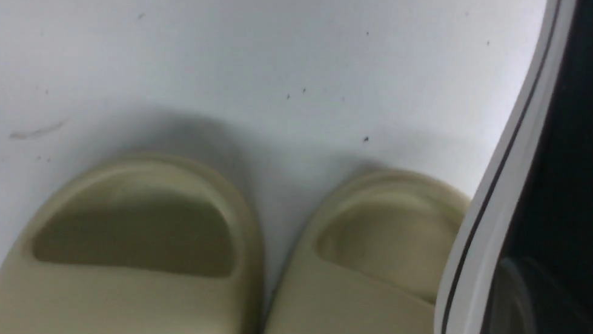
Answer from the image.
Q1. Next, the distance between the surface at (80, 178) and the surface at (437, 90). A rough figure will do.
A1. ~15 cm.

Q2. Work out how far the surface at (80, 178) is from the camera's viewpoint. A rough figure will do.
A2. ~22 cm.

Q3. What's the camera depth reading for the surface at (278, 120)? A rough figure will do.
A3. ~24 cm.

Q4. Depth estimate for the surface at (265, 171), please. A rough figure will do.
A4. ~24 cm.

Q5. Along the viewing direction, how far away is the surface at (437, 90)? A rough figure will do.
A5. ~23 cm.

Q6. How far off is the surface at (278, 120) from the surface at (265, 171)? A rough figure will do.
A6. ~2 cm.

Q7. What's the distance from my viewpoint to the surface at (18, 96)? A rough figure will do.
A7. ~24 cm.

